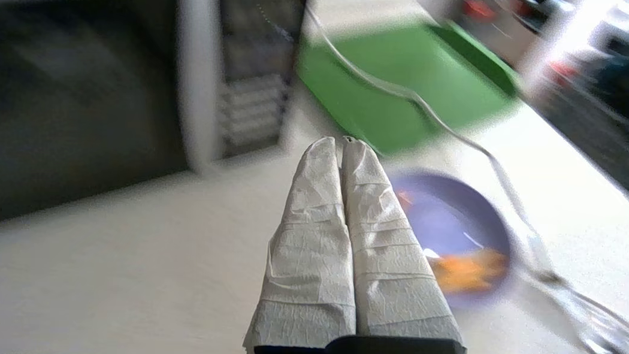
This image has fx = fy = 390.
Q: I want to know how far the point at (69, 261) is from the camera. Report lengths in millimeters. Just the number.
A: 390
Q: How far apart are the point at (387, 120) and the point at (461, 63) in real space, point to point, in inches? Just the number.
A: 9
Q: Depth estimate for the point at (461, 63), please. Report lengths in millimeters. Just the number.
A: 718
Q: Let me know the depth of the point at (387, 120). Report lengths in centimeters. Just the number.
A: 61
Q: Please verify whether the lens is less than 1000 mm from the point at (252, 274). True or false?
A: True.
